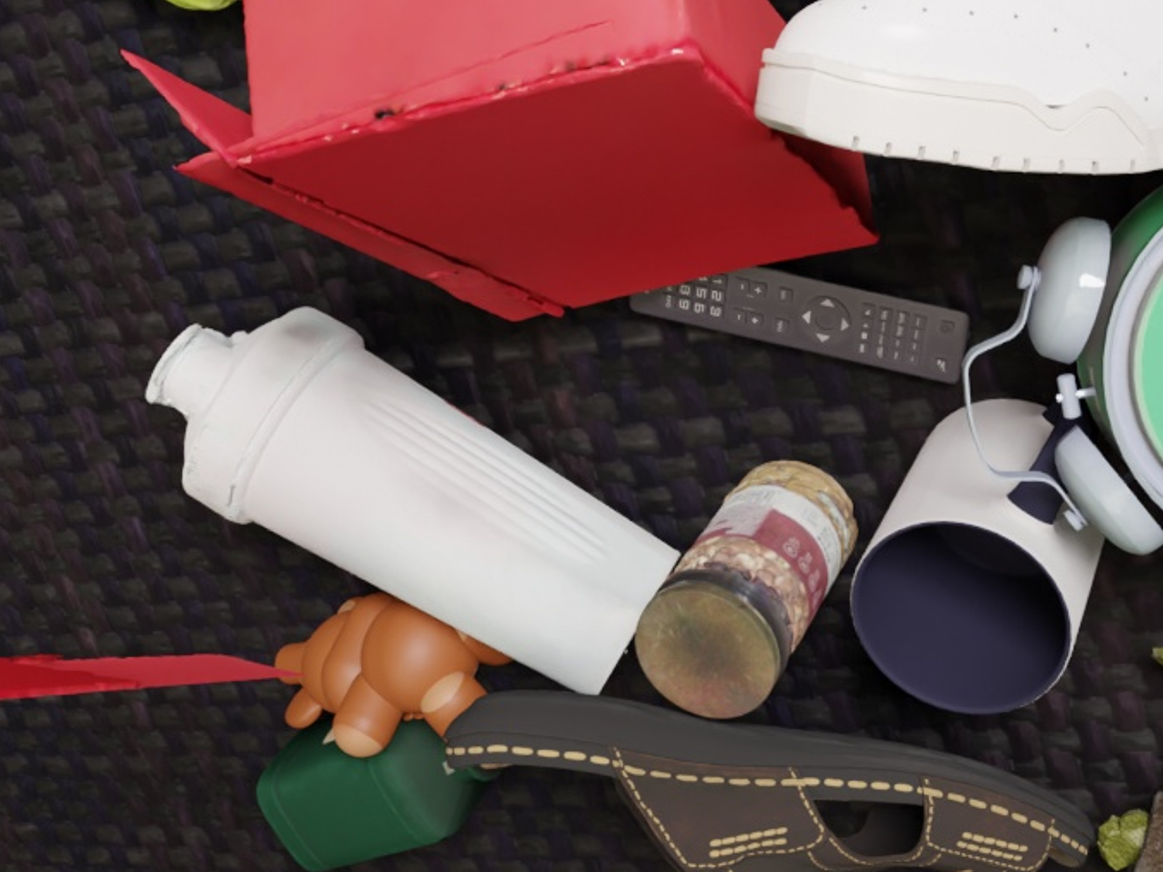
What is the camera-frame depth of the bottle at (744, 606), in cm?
61.9
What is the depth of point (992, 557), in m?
0.537
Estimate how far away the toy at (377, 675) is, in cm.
72.3
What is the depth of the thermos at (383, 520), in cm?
67.3
